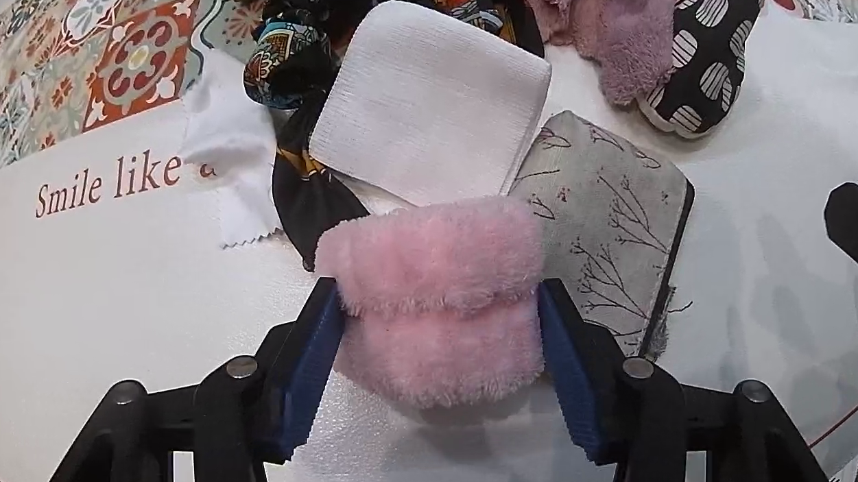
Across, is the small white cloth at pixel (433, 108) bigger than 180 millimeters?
Nope.

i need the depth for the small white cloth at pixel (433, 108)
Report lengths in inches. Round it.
6 inches.

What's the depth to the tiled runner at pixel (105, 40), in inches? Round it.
10 inches.

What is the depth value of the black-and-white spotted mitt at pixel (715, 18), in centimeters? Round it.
14 centimeters.

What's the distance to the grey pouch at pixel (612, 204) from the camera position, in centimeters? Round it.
16 centimeters.

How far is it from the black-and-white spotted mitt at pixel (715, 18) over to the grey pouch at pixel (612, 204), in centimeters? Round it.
10 centimeters.

